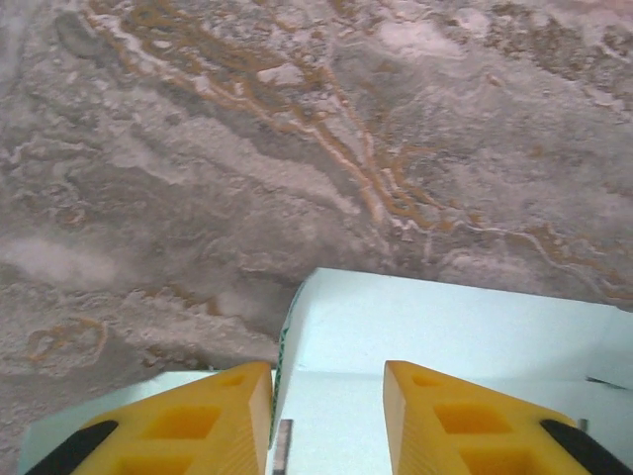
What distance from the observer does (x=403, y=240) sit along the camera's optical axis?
0.157m

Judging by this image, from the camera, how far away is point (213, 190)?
134mm

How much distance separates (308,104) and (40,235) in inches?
3.90

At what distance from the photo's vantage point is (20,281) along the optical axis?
0.116 m

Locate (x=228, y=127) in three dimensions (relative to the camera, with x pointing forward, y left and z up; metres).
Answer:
(0.136, 0.033, 0.039)

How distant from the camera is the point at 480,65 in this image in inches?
6.74

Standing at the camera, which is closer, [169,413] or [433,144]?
[169,413]

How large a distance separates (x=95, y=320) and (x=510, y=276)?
16.5 centimetres

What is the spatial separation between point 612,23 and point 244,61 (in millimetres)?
193

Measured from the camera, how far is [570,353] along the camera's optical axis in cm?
18.0

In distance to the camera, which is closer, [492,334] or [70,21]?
[70,21]

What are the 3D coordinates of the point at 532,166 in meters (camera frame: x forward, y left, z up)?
(0.179, -0.098, 0.033)

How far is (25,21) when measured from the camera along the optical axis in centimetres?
11.8

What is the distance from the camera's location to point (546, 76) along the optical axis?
183mm

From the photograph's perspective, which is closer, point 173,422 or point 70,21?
point 173,422

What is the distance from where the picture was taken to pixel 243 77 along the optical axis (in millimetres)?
138

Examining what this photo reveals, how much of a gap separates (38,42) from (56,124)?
2.6 centimetres
